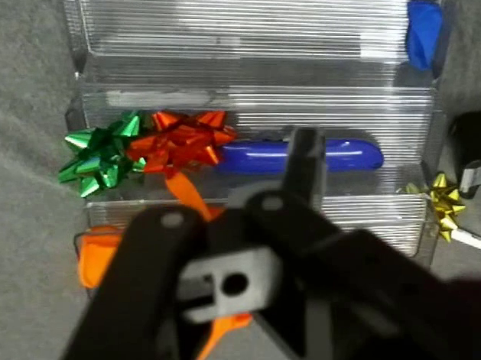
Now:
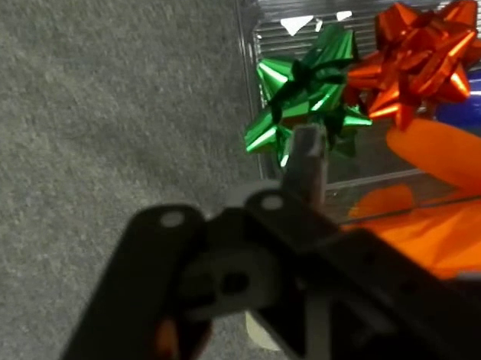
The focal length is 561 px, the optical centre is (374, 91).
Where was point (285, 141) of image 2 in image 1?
[82, 181]
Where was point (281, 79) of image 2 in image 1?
[82, 145]
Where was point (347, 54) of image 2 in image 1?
[131, 133]
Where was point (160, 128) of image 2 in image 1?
[33, 130]
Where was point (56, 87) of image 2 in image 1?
out of view
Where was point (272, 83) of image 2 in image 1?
[76, 146]
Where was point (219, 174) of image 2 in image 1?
hidden
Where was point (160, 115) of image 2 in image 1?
[32, 123]
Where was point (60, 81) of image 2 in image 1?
out of view
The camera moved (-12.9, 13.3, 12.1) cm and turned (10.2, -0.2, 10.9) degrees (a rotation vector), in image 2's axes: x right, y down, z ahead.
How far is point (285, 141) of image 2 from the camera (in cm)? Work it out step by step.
In image 1: (82, 181)
Lens distortion: small
Without the rotation = (82, 181) rotated by (-10.2, 0.2, -10.9) degrees = (102, 344)
Disparity in y = 344 − 141 = 203 px
Pixels from centre = 344 − 91 = 253 px
Depth = (focal length × move down − pixels from centre × move ahead) ÷ disparity = (561 × 13.3 − 253 × 12.1) ÷ 203 = (7461.3 − 3061.3) ÷ 203 = 4400 ÷ 203 = 21.7 cm
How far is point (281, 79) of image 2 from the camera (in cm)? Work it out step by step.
In image 1: (82, 145)
Lens distortion: small
Without the rotation = (82, 145) rotated by (-10.2, 0.2, -10.9) degrees = (98, 305)
Disparity in y = 305 − 79 = 226 px
Pixels from centre = 305 − 91 = 214 px
Depth = (focal length × move down − pixels from centre × move ahead) ÷ disparity = (561 × 13.3 − 214 × 12.1) ÷ 226 = (7461.3 − 2589.4) ÷ 226 = 4871.9 ÷ 226 = 21.6 cm
